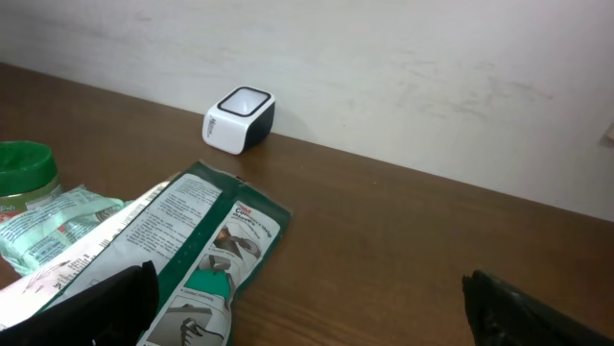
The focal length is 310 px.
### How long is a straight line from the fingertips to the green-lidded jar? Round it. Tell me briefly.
0.31 m from the fingertips.

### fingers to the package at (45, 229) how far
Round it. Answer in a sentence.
The fingertips are 0.29 m from the package at (45, 229).

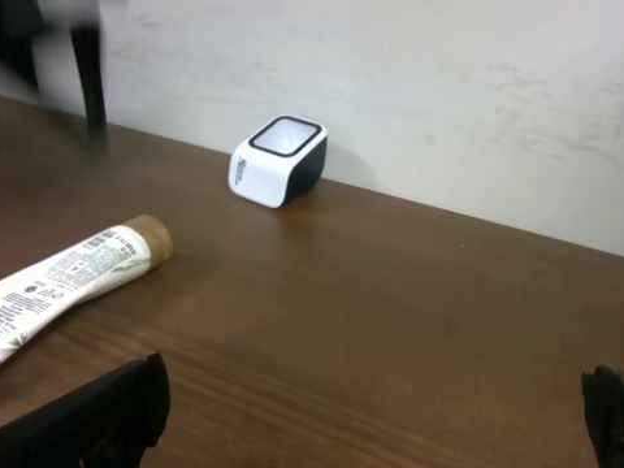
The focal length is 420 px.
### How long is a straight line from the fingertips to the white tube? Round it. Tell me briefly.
0.29 m from the fingertips.

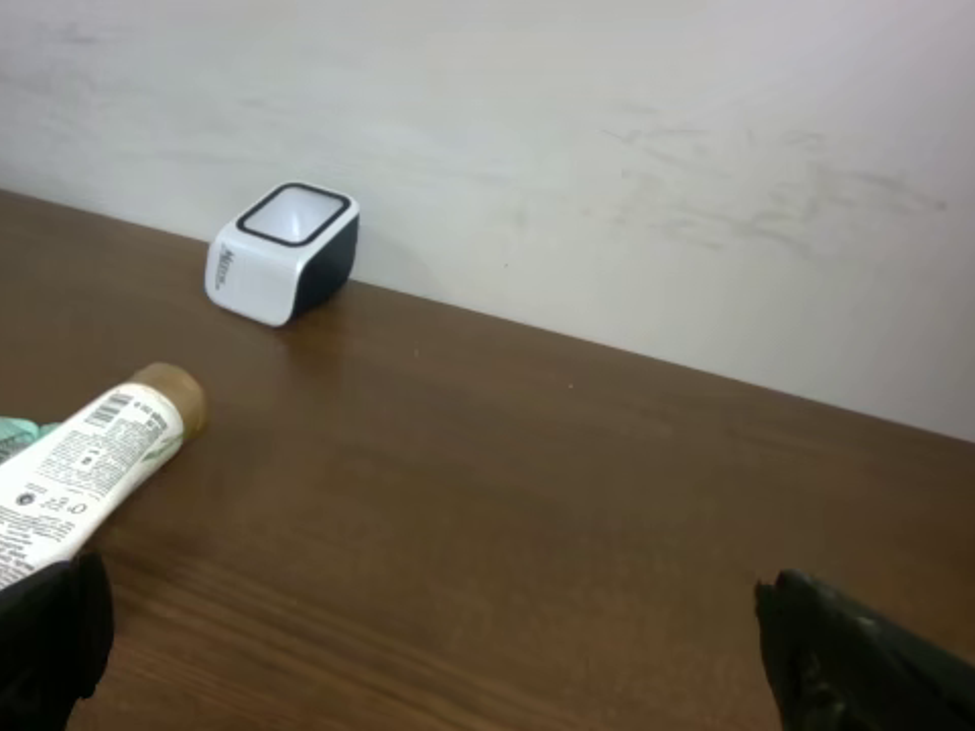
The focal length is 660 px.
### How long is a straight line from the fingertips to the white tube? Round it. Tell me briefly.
0.25 m from the fingertips.

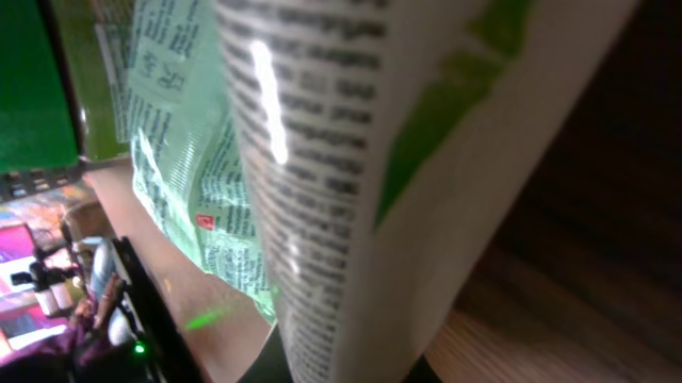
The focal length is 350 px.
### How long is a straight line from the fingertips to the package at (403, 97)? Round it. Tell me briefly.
0.07 m from the fingertips.

